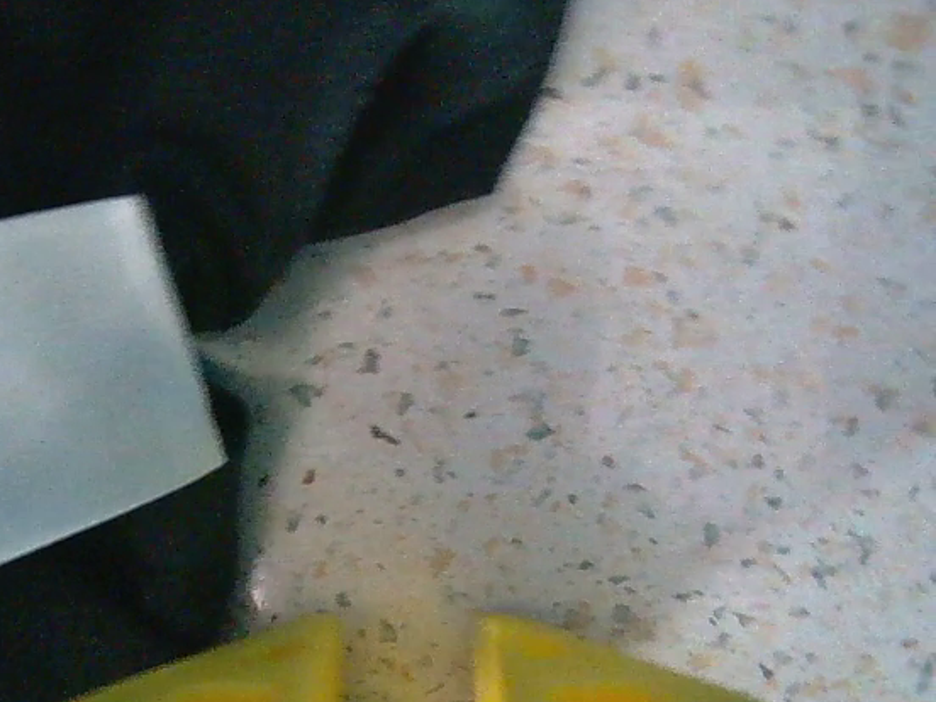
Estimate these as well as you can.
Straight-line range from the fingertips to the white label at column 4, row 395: 2.4 in.
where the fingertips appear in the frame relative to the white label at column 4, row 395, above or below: Below.
